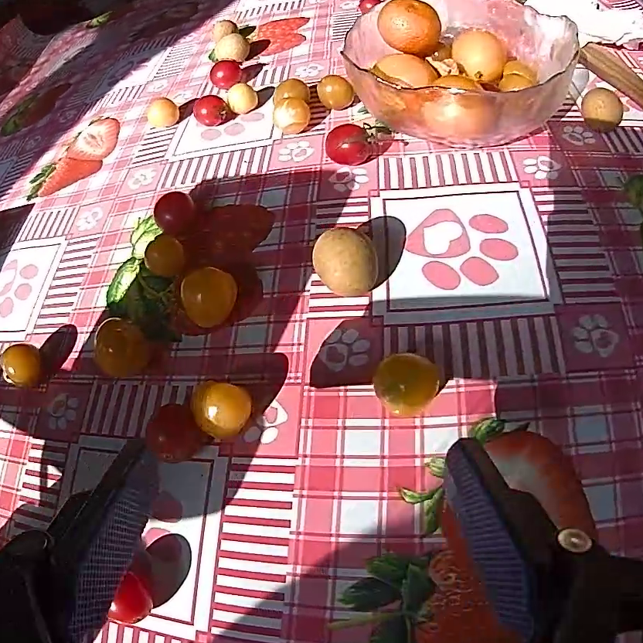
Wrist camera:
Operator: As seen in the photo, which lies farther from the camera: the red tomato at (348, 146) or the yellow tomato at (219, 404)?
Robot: The red tomato is the farther one.
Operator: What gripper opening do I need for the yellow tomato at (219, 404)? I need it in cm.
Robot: roughly 2.1 cm
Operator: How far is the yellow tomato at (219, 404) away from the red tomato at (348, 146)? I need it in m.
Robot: ~0.137 m
